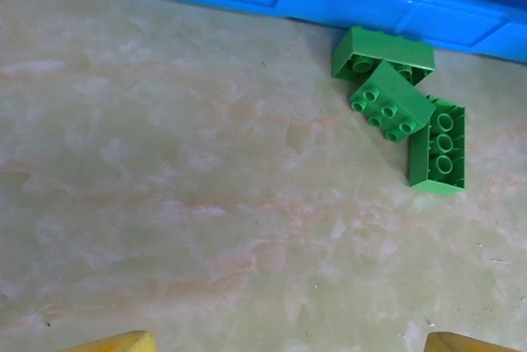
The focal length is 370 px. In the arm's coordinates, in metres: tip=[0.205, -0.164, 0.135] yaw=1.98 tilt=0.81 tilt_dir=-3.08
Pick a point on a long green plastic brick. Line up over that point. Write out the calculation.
Long green plastic brick: at (363, 49)
Spot straight below the gripper: (218, 313)
Offset right in the picture ≈ 0.078 m
Offset up in the picture ≈ 0.165 m
Picture right, in the arm's axes = (cos(yaw), sin(yaw)) = (cos(1.98), sin(1.98)) = (-0.398, 0.917)
Picture up, in the arm's axes = (-sin(yaw), cos(yaw)) = (-0.917, -0.398)
Move = offset right × picture right + offset up × picture up = 0.078 × (-0.398, 0.917) + 0.165 × (-0.917, -0.398) = (-0.182, 0.006) m
New position = tip + move = (0.205, -0.164) + (-0.182, 0.006) = (0.023, -0.158) m
Length of the move = √((-0.182)² + 0.006²) = 0.182 m
Already lined up (within 0.02 m)? 0.182 ≥ 0.02, so no
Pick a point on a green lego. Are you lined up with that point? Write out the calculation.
Green lego: at (437, 147)
Spot straight below the gripper: (218, 313)
Offset right in the picture ≈ 0.140 m
Offset up in the picture ≈ 0.112 m
Picture right, in the arm's axes = (cos(yaw), sin(yaw)) = (cos(1.98), sin(1.98)) = (-0.398, 0.917)
Picture up, in the arm's axes = (-sin(yaw), cos(yaw)) = (-0.917, -0.398)
Move = offset right × picture right + offset up × picture up = 0.140 × (-0.398, 0.917) + 0.112 × (-0.917, -0.398) = (-0.158, 0.084) m
New position = tip + move = (0.205, -0.164) + (-0.158, 0.084) = (0.047, -0.080) m
Length of the move = √((-0.158)² + 0.084²) = 0.179 m
Lined up (within 0.02 m)? 0.179 ≥ 0.02, so no
